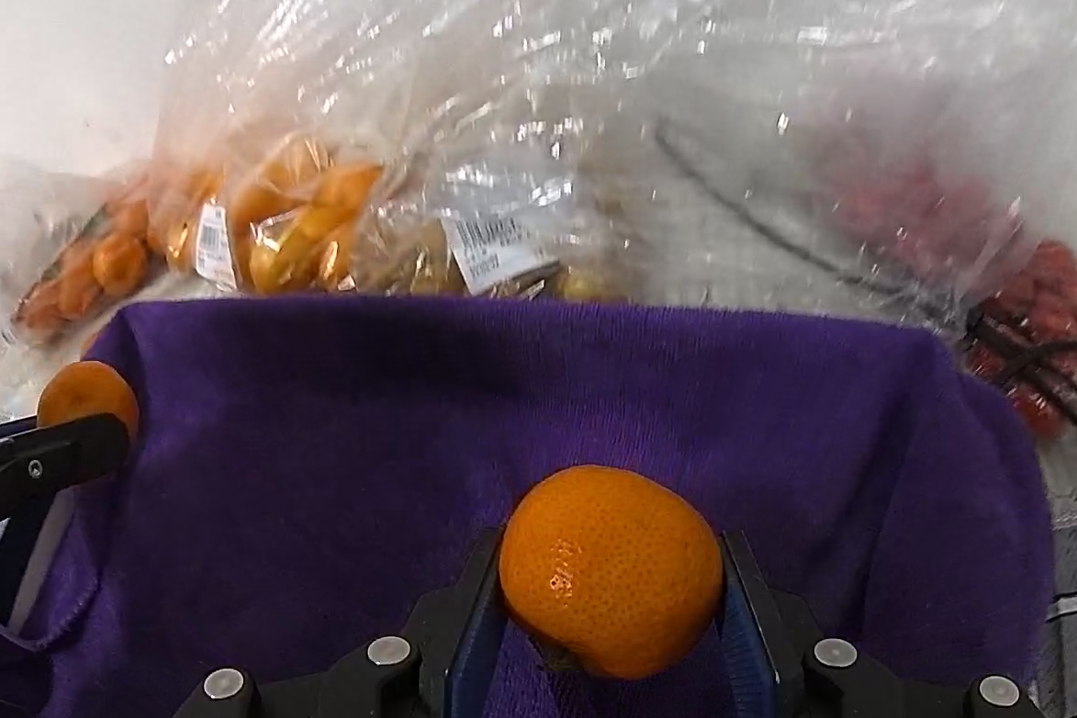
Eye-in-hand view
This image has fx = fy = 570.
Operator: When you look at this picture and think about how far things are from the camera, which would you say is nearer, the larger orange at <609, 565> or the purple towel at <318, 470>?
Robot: The larger orange, I think.
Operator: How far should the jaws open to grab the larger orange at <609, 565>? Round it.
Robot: 4 cm or so.
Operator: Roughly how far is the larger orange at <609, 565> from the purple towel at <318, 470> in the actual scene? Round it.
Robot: I'd say 12 cm.
